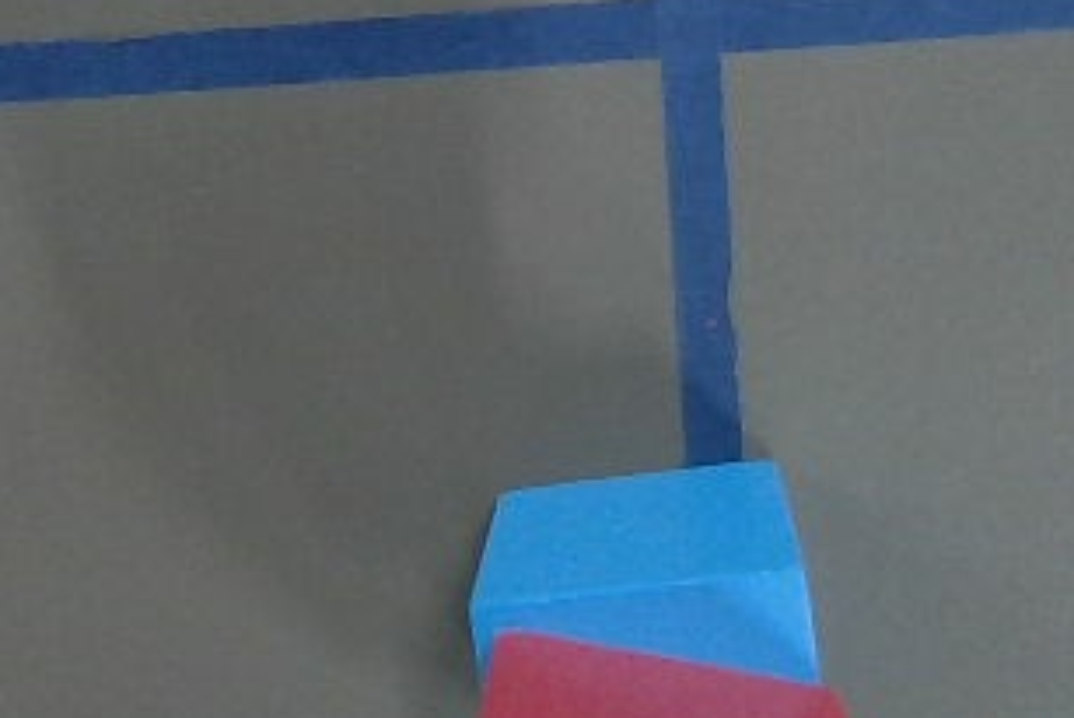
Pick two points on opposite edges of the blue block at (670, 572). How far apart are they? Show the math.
True size ≈ 4.9 cm
Edges: (477, 572), (806, 572)
Size in pixels = 806 - 477 = 329 px
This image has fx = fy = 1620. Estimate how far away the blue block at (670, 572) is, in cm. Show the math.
Depth = focal length × true size / size in pixels = 1620 × 4.9 / 329 = 24.1 cm
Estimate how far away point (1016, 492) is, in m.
0.28
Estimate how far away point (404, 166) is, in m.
0.27
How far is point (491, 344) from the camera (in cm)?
27.5
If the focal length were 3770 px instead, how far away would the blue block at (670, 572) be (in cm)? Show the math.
Depth = focal length × true size / size in pixels = 3770 × 4.9 / 329 = 56.1 cm
